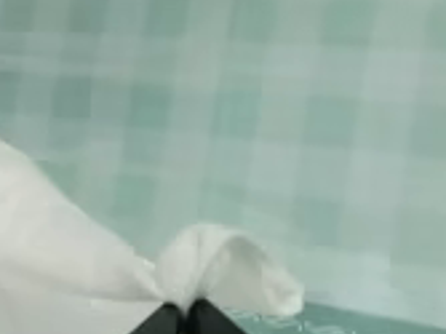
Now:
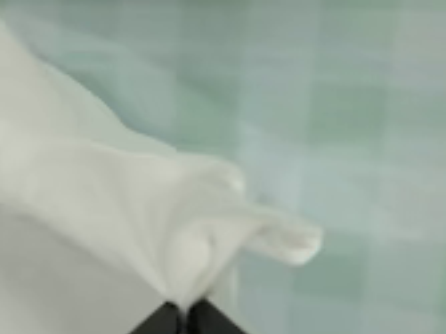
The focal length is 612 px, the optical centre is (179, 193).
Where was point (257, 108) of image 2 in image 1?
[374, 105]
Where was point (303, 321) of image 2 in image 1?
[401, 269]
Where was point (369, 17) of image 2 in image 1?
out of view
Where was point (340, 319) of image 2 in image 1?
[431, 267]
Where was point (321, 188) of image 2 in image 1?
[421, 165]
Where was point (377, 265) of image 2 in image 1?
out of view
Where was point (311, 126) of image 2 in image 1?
[414, 120]
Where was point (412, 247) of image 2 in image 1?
out of view
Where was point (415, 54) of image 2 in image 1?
out of view
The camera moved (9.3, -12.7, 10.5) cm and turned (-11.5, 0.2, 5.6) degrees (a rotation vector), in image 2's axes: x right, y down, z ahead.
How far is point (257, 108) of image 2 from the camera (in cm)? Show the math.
In image 1: (374, 105)
Lens distortion: small
With the camera's turn undone = (374, 105) rotated by (11.5, -0.2, -5.6) degrees = (366, -46)
Disparity in y = -46 - 108 = -154 px
Pixels from centre = -46 - 193 = -239 px
Depth = (focal length · move down - pixels from centre · move ahead) / disparity = (612 · (-12.7) - (-239) · 10.5) / (-154) = (-7772.4 - (-2509.5)) / (-154) = -5262.9 / (-154) = 34.2 cm
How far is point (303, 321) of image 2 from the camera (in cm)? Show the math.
In image 1: (401, 269)
Lens distortion: small
With the camera's turn undone = (401, 269) rotated by (11.5, -0.2, -5.6) degrees = (399, 124)
Disparity in y = 124 - 321 = -197 px
Pixels from centre = 124 - 193 = -69 px
Depth = (focal length · move down - pixels from centre · move ahead) / disparity = (612 · (-12.7) - (-69) · 10.5) / (-197) = (-7772.4 - (-724.5)) / (-197) = -7047.9 / (-197) = 35.8 cm
